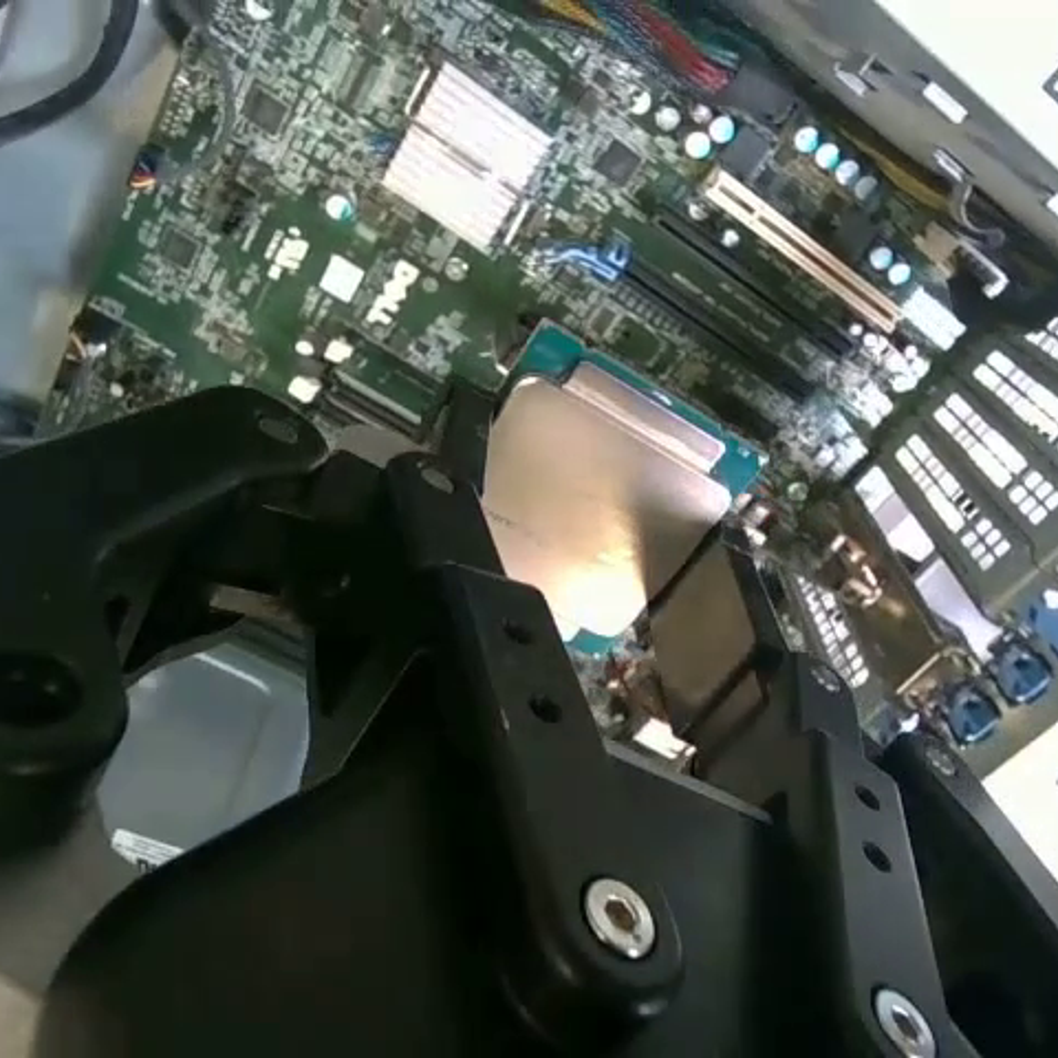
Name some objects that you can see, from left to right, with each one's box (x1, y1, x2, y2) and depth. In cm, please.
green motherboard: [48, 0, 943, 492]; 31.3 cm
silver heatsink: [381, 64, 551, 249]; 29.0 cm

